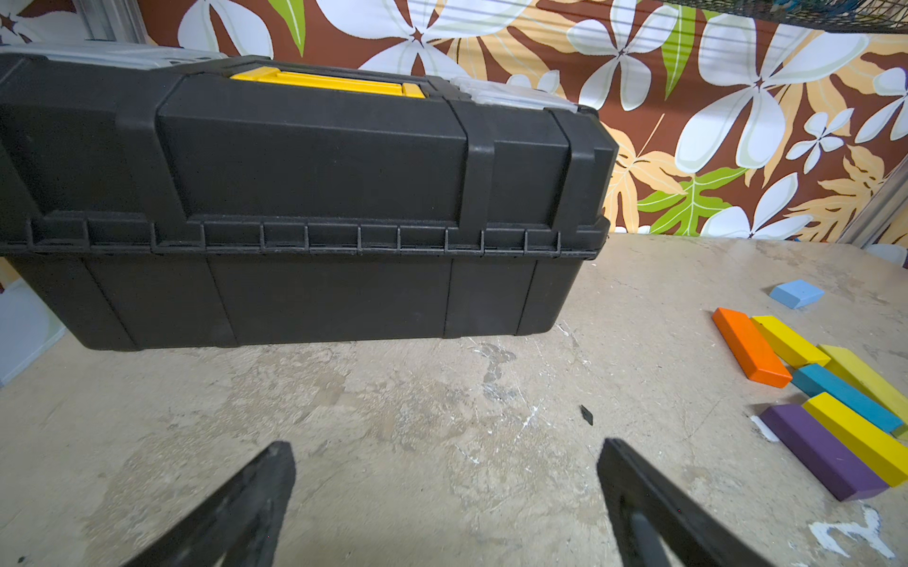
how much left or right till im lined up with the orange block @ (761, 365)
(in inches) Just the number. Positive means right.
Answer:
11.2
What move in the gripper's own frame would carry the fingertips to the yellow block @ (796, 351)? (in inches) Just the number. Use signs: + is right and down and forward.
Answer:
(13.3, 4.4, 7.3)
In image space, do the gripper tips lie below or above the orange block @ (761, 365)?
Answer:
below
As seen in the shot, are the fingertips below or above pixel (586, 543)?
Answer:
above
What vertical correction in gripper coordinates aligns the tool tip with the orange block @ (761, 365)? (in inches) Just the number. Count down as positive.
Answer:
4.3
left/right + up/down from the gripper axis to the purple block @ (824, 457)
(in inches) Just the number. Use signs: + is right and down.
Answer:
(10.3, 4.6)
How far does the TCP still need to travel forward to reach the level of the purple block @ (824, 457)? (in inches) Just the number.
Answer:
3.2
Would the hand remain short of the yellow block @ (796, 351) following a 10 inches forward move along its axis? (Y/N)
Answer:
N
